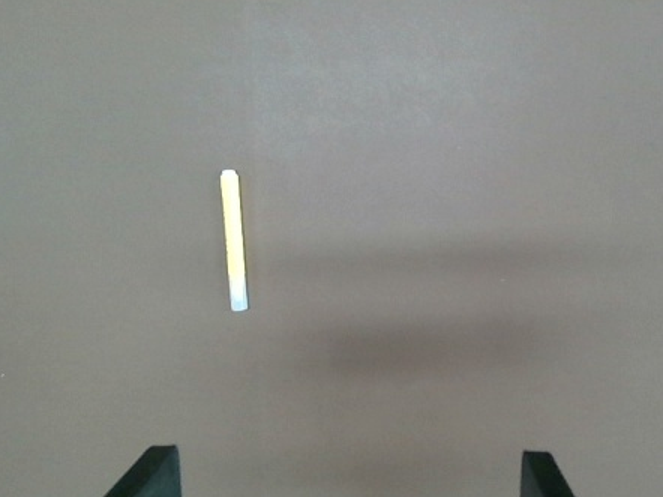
point (x=65, y=349) compared to point (x=597, y=9), nearer	Point (x=597, y=9).
point (x=494, y=212) → point (x=65, y=349) length	17.4 in.
point-to-point distance point (x=597, y=9)–point (x=306, y=41)	10.4 in.
point (x=186, y=53) depth (from camera)	21.4 in.
depth at point (x=105, y=215)	22.6 in.
point-to-point distance point (x=261, y=484)–point (x=105, y=215)	12.2 in.
